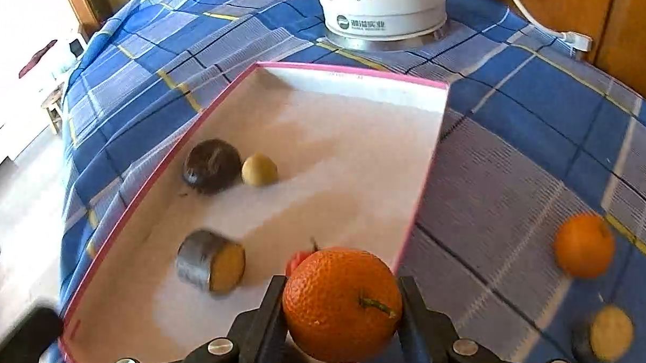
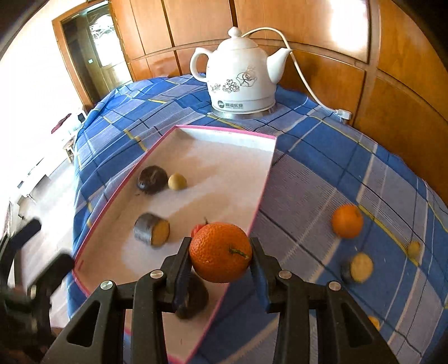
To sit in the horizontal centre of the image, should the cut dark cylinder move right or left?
Right
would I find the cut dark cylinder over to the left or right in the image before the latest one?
Left
